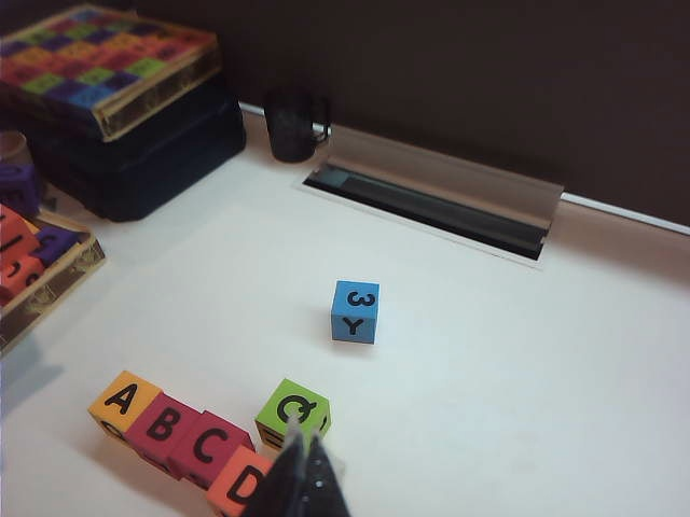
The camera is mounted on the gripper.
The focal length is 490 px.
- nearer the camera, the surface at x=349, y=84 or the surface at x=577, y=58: The surface at x=577, y=58.
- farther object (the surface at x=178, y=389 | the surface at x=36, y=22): The surface at x=36, y=22.
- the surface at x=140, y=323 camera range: 60.0 centimeters.
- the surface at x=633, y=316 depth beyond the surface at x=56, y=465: 11.2 centimeters.
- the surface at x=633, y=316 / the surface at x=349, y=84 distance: 50.9 centimeters.
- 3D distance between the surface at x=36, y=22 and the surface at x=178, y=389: 76.2 centimeters.
